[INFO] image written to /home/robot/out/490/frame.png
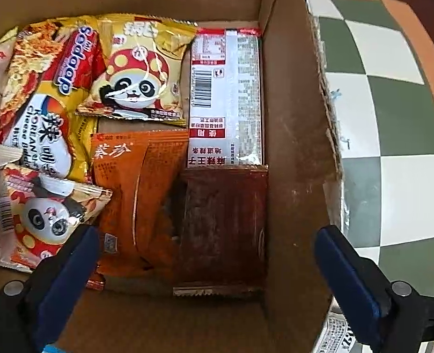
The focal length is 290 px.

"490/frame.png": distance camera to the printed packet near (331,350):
7.8 in
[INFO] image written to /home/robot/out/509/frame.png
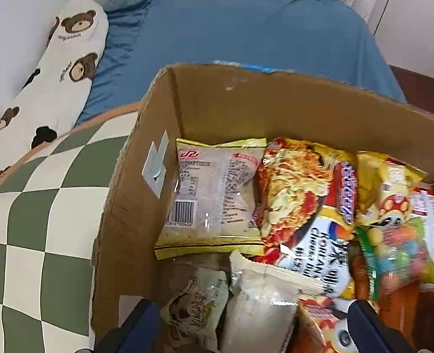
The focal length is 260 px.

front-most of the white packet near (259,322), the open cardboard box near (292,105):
the white packet
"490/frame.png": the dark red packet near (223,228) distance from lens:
7.5 in
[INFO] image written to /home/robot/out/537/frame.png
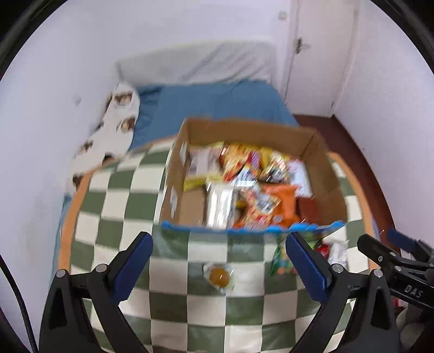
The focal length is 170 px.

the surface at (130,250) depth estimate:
3.1 in
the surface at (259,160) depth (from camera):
14.8 in
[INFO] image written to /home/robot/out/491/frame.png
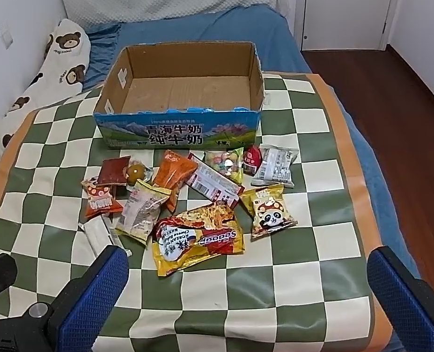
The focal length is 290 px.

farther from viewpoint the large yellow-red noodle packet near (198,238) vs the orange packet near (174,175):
the orange packet
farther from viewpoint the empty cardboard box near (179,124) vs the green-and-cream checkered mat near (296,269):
the empty cardboard box
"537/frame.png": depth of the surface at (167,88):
51.0 in
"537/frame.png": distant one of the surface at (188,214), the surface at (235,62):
the surface at (235,62)
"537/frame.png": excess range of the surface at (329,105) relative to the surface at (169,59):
20.6 in
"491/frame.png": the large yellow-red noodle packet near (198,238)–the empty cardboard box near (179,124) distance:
8.6 in
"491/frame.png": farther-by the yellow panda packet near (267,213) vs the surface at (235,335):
4.1 in
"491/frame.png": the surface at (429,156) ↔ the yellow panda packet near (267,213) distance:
58.6 in
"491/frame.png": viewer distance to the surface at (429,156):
54.5 in
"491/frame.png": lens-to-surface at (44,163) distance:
24.2 in
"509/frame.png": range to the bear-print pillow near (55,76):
32.1 in
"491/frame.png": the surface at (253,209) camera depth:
19.7 in
